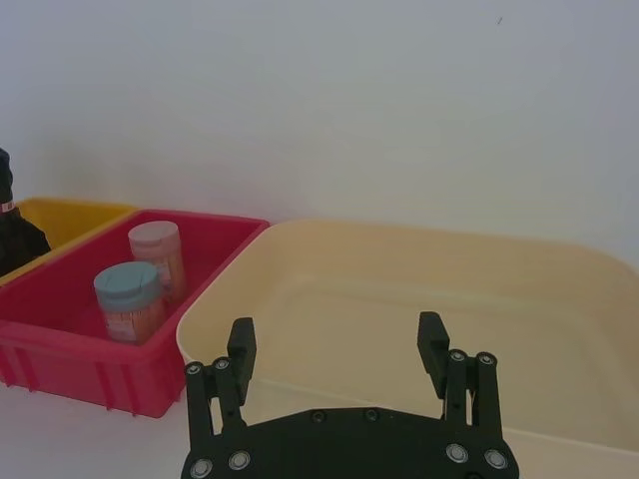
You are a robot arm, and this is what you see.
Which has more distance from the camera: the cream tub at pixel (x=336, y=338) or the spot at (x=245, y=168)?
I think the spot at (x=245, y=168).

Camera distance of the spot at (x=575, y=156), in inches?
It's 14.3 inches away.

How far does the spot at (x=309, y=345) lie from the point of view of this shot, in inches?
Its depth is about 14.8 inches.

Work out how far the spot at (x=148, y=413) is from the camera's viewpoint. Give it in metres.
Somewhere near 0.295 metres.

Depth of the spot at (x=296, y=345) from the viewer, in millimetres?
It's 376 millimetres away.

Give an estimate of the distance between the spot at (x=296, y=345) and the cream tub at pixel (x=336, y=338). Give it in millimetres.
Estimated: 41 millimetres.

